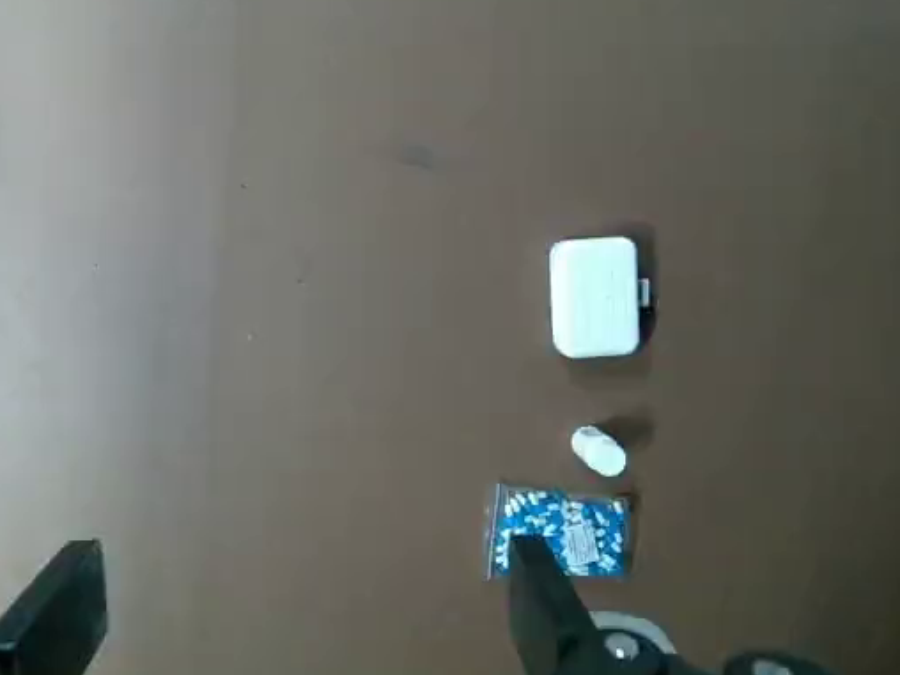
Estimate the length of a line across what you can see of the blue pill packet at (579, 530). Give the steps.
True span: about 14.0 cm
Edge pixels: (488, 530), (629, 530)
Span in pixels = 629 - 488 = 141 px
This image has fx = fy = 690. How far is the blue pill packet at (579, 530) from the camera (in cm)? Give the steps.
Distance from the camera = focal length * true span / span in pixels = 690 * 14.0 / 141 = 68.5 cm
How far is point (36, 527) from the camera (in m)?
0.666
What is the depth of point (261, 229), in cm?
64.2
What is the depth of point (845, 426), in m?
0.676
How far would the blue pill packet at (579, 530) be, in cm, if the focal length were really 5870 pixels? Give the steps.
Distance from the camera = focal length * true span / span in pixels = 5870 * 14.0 / 141 = 582.8 cm
